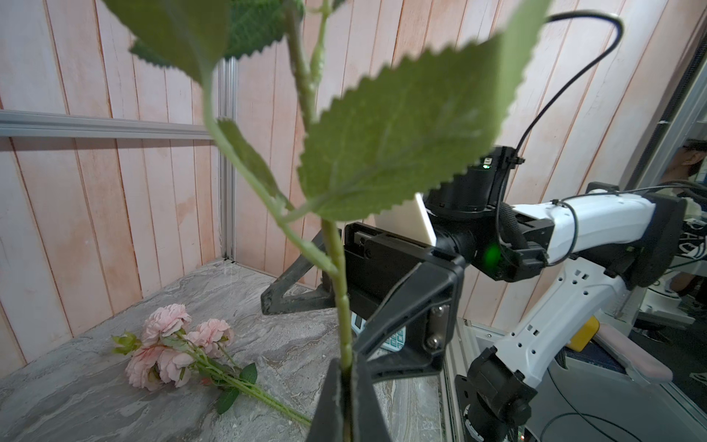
Operator: Give me the depth of the surface at (354, 386). Measure in millimetres. Spell it out.
Robot: Seventy-seven millimetres.
Operator: The surface at (444, 397) is how far from the camera (millimetres)? Spell it out.
Robot: Four hundred eighty-nine millimetres.
Operator: Estimate the real-world distance between the surface at (428, 402) and the surface at (631, 383). Measure in millimetres. Spell it out.
Robot: Five hundred forty-four millimetres.
Operator: closest to cam between the surface at (631, 383) and the surface at (449, 268)?
Robot: The surface at (449, 268).
